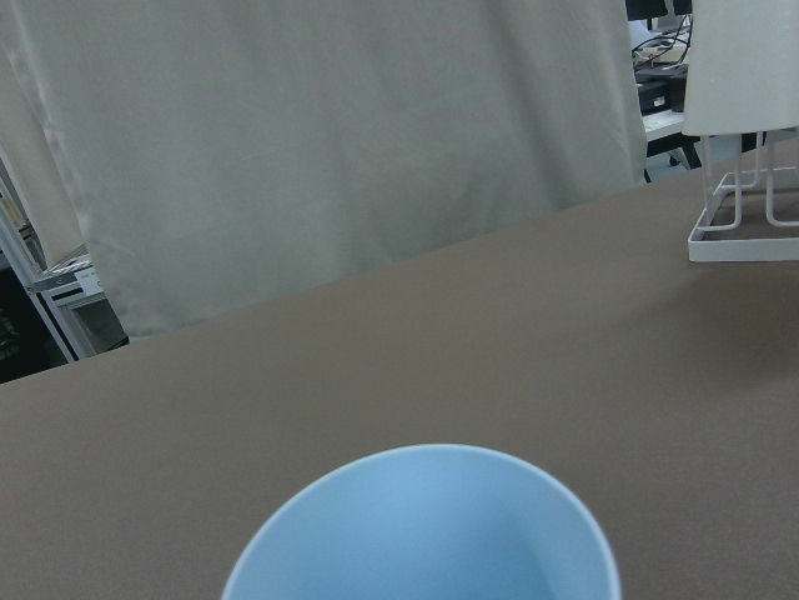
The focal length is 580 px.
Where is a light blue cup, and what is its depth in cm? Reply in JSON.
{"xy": [437, 521], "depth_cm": 15.9}
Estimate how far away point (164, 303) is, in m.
1.12
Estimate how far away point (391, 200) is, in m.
1.10
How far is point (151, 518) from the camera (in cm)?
29.2
